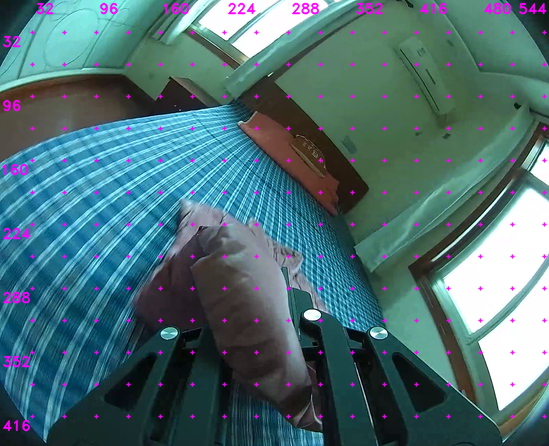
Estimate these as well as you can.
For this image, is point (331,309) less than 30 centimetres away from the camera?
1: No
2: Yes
1
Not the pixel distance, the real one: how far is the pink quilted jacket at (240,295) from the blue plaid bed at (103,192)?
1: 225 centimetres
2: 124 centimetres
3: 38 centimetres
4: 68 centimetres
3
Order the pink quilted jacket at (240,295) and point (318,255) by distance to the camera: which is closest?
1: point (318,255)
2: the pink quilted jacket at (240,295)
2
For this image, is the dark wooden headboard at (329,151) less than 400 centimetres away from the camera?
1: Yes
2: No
1
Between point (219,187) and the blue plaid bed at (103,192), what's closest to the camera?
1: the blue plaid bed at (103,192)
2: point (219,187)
1
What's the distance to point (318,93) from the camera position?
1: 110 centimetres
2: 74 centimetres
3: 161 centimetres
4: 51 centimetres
3
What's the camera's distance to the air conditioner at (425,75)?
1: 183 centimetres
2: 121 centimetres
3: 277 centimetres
2
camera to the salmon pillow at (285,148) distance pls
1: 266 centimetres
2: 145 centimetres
2
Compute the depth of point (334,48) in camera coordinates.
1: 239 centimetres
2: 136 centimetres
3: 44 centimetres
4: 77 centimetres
2
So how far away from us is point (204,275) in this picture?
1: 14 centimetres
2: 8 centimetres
2
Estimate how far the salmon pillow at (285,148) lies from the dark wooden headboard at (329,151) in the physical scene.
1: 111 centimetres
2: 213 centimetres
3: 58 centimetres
3
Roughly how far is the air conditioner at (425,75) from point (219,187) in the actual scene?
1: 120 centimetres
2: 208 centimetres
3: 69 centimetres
2
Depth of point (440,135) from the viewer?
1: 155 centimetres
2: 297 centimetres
1
